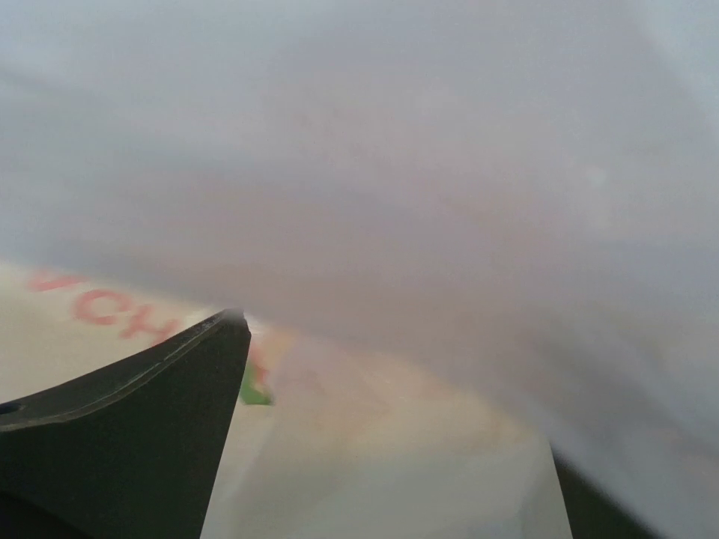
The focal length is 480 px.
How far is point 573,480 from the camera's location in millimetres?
113

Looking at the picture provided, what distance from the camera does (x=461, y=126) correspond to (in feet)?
1.138

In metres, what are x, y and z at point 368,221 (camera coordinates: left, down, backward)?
(-0.007, -0.035, -0.346)

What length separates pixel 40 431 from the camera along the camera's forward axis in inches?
2.59

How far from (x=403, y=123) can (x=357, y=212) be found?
73 millimetres

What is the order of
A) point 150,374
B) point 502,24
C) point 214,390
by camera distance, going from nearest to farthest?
point 150,374 → point 214,390 → point 502,24

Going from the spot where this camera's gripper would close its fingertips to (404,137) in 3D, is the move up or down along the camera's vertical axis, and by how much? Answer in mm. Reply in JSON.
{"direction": "up", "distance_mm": 112}

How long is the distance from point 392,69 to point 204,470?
0.985ft

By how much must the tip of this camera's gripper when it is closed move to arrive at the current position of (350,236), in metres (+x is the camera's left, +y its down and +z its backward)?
(0.014, -0.040, -0.196)

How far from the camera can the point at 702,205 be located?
1.087 feet

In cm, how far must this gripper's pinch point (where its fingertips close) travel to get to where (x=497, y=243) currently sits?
22.2

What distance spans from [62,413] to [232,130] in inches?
11.58

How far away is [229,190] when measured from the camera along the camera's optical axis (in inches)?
13.44

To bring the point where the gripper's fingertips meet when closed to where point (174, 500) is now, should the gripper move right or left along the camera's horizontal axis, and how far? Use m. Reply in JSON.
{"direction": "left", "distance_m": 0.047}

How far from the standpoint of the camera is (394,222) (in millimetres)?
346

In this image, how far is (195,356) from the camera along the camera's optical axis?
0.113 m

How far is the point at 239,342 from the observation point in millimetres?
145

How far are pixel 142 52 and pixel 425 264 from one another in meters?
0.241

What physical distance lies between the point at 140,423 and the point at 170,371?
1.4cm

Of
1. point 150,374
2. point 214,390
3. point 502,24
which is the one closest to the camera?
point 150,374

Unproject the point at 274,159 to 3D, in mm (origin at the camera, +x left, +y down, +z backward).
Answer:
(59, -78, -343)

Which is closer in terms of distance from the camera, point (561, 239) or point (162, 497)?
point (162, 497)

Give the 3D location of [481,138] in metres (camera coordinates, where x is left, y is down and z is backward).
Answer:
(-0.090, -0.095, -0.347)

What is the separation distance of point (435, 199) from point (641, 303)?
170 millimetres

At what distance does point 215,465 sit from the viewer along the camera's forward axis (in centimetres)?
12.7

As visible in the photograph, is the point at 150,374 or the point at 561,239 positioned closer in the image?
the point at 150,374

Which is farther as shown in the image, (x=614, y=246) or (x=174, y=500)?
(x=614, y=246)
